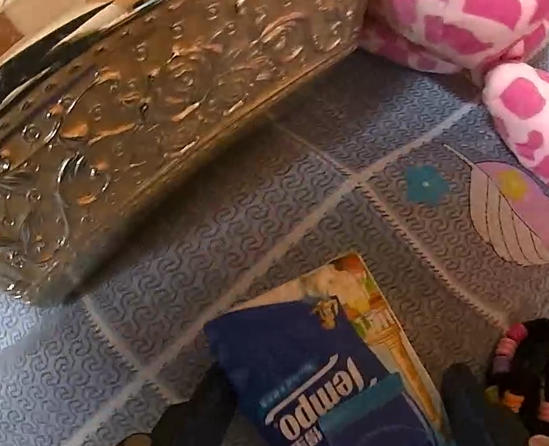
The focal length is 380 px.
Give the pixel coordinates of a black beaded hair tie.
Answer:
(544,373)

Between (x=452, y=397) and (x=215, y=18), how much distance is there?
12.0 centimetres

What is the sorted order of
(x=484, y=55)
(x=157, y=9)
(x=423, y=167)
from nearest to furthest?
1. (x=157, y=9)
2. (x=484, y=55)
3. (x=423, y=167)

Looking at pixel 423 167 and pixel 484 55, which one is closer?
pixel 484 55

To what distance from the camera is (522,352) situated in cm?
10.4

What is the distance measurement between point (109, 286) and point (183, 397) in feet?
0.163

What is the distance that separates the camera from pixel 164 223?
0.142 meters

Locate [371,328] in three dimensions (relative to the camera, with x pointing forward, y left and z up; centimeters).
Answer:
(10.5, -2.8, -3.1)

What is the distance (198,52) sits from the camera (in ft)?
0.300

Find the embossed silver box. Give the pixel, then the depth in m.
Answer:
(114, 84), 0.080 m

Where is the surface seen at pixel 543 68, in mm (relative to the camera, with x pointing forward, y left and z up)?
(183, -165, 107)

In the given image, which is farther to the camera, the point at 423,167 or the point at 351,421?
the point at 423,167

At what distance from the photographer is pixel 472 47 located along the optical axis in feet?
0.386

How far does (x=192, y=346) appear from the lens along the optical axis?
4.86 inches

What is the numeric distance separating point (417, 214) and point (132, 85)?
11.2 centimetres

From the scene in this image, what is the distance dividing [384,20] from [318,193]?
79mm

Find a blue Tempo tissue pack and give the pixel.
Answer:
(341, 416)

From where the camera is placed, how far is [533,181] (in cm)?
14.9

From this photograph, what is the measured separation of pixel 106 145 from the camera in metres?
0.091

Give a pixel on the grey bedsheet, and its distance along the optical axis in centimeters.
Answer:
[286,207], 14.4 centimeters

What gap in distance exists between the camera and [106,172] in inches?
3.87
